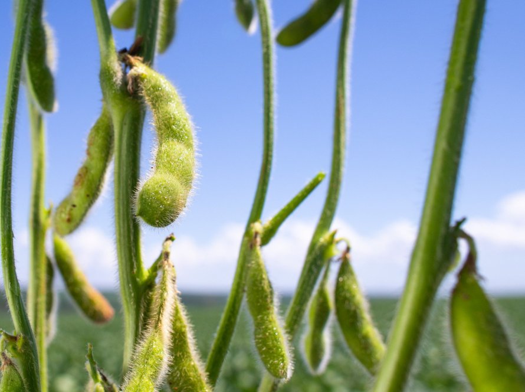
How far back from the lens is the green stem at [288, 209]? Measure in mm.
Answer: Looks like 267 millimeters.
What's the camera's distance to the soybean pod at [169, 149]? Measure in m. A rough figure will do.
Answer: Depth: 0.24 meters.
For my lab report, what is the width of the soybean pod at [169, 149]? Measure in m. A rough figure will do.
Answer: It measures about 0.01 meters.
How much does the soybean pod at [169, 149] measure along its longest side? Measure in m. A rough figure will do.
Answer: 0.04 meters, roughly.
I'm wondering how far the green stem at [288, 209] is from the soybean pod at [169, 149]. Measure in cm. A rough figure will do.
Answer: Somewhere around 5 centimeters.
